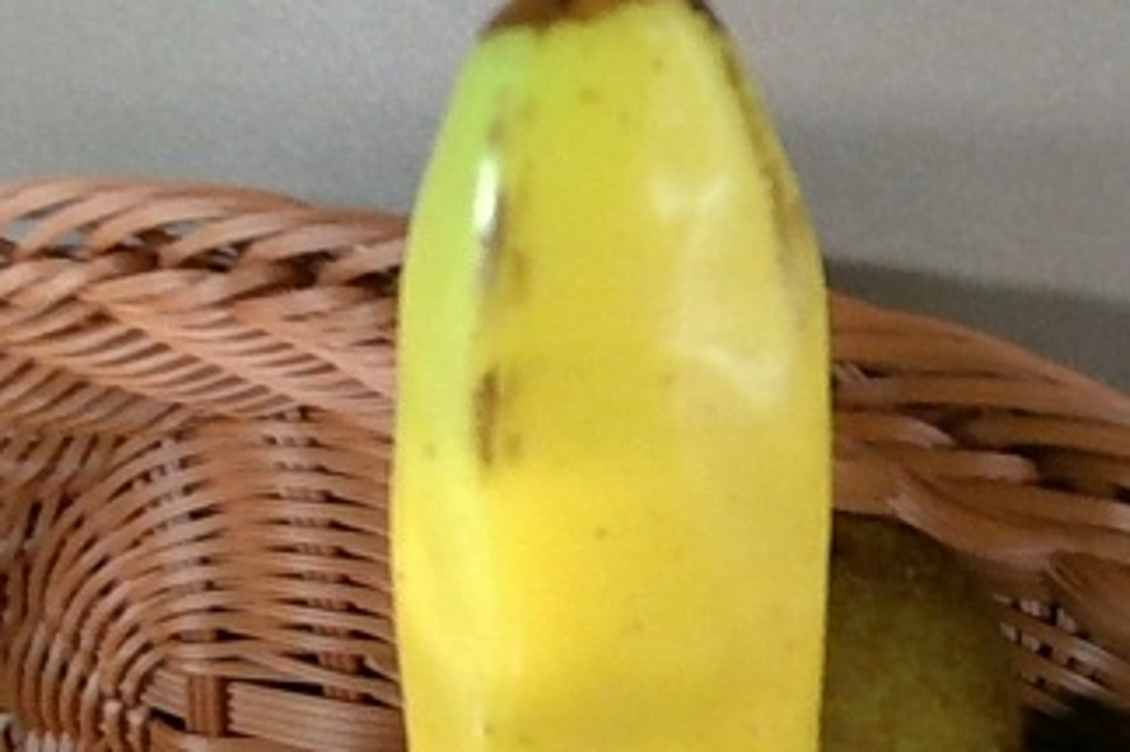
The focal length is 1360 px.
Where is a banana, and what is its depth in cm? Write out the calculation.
Location: (613, 683)
Endpoints: (397, 626), (823, 626)
Size in the image = 823 − 397 = 426 px
Actual size ≈ 3.7 cm
Distance = focal length × actual size ÷ size in the image = 1360 × 3.7 ÷ 426 = 11.8 cm
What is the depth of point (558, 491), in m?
0.10
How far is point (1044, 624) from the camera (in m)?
0.19
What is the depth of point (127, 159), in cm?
26.3
